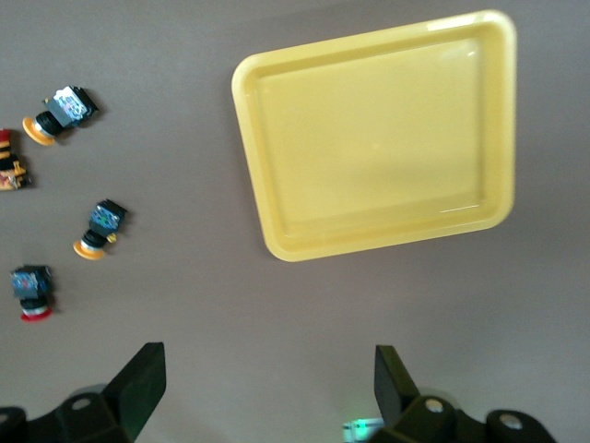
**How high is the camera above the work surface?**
479 mm

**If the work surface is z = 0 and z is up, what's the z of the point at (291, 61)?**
24 mm

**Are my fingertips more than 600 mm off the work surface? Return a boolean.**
false

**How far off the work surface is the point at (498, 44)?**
21 mm

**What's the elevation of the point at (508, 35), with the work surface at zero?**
28 mm

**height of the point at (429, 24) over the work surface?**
23 mm

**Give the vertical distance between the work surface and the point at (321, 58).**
16 mm

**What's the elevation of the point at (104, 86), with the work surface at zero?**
0 mm

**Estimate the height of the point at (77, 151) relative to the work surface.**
0 mm

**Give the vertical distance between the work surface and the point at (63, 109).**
29 mm

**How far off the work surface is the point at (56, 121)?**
23 mm

